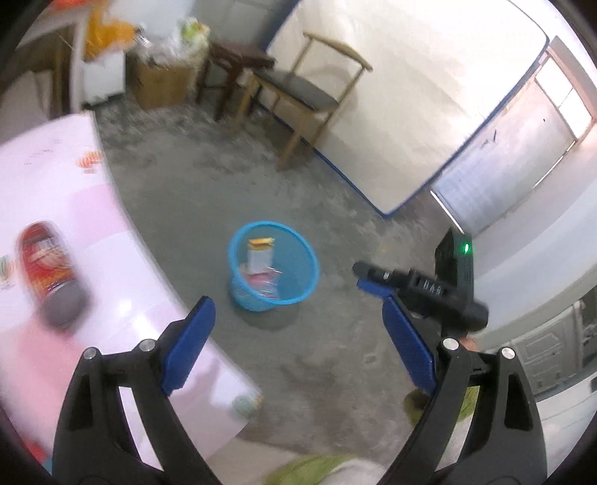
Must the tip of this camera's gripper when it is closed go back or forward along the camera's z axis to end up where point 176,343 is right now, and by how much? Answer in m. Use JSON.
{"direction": "back", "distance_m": 0.054}

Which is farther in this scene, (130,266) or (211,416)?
(130,266)

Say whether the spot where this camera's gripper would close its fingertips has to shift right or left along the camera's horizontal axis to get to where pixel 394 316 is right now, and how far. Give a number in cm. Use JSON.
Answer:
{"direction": "right", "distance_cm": 4.8}

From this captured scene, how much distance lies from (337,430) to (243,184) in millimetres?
1090

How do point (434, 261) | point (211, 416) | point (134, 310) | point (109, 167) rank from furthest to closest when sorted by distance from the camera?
point (434, 261) > point (109, 167) > point (134, 310) > point (211, 416)

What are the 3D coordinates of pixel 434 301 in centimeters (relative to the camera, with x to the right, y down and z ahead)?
(14.1, 6.6, 20.5)

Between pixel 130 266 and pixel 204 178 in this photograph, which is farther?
pixel 204 178

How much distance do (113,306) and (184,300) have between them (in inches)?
20.16

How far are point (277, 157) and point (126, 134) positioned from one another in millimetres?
869

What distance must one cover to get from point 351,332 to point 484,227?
228.5 cm

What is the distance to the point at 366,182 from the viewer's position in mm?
1357

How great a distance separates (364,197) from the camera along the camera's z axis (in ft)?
4.62

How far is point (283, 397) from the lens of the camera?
23.58 inches

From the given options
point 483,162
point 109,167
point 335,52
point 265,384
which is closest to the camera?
point 265,384

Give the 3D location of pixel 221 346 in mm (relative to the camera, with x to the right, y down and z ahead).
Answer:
(-238, 329, 614)

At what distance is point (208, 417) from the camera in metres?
0.16

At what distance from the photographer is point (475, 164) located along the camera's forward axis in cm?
179.2

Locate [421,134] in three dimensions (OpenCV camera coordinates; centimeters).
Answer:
(67.6, -58.4, 105.7)

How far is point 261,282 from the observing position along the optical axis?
28.91 inches

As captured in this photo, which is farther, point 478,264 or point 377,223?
point 478,264

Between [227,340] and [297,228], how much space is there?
1.846 ft

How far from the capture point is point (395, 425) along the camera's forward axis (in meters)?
0.66

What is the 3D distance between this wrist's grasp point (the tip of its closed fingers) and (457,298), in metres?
0.19

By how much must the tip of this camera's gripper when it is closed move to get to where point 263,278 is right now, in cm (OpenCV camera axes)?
(-12.2, 9.7, 61.6)

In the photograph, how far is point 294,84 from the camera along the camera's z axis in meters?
0.96

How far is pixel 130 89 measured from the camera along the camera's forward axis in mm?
989

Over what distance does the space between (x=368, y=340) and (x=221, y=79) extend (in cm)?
191.4
